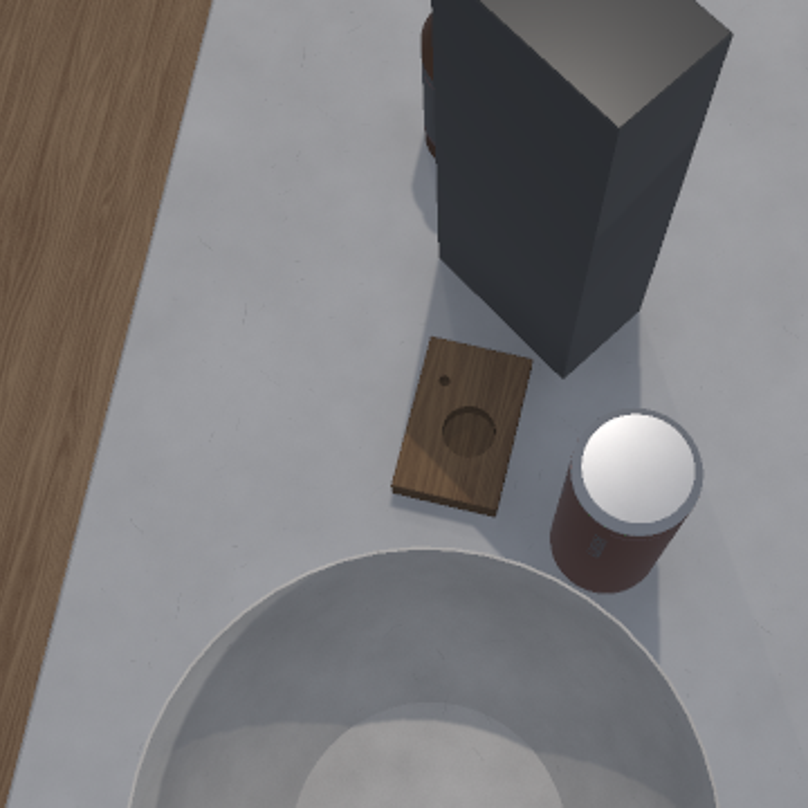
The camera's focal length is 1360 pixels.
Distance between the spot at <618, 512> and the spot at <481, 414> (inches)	6.2 inches
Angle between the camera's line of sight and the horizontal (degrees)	72°
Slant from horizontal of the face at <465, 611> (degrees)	67°
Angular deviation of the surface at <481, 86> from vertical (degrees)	0°
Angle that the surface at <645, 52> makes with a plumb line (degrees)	90°
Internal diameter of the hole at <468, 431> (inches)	1.0 inches
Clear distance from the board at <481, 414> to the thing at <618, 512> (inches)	1.1 inches
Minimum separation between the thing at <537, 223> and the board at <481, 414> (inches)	0.3 inches
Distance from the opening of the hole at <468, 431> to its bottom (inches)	0.4 inches
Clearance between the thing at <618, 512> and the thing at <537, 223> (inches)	2.3 inches
